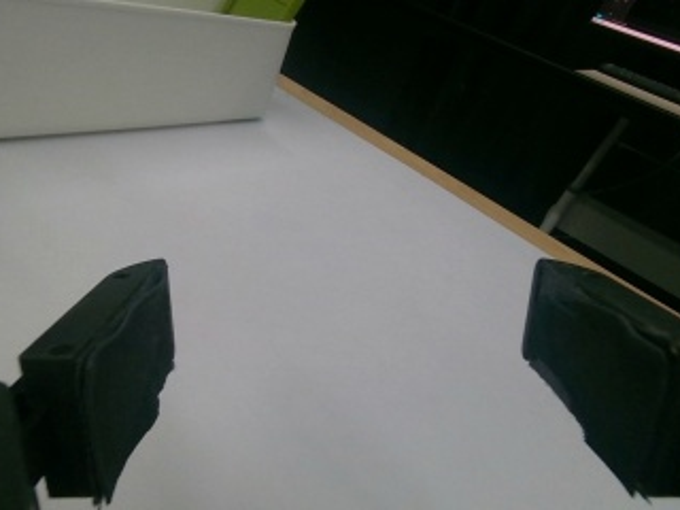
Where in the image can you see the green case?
[262,7]

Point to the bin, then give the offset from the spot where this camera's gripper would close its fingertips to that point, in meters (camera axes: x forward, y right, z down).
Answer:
(90, 64), offset (0.183, -0.168, -0.136)

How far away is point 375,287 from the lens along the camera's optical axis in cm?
30.1

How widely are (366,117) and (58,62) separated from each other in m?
1.470

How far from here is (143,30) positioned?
308 mm

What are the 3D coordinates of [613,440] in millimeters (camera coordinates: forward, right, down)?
(78, 44, 30)

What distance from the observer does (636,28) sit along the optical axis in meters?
1.413

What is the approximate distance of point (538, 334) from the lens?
96 millimetres

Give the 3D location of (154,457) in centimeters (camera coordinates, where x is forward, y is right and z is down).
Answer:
(16.8, -7.0, 7.6)

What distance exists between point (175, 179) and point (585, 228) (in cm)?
167.8

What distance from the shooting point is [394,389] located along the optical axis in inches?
9.33

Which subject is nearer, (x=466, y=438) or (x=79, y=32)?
(x=466, y=438)

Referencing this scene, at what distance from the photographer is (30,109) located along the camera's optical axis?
0.939 ft

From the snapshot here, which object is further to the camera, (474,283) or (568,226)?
(568,226)

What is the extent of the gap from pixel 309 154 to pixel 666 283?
160.1 cm

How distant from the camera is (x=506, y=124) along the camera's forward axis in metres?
1.986

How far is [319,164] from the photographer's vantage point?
0.422m

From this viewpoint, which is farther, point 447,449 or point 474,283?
point 474,283

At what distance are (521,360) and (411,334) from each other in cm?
7.5
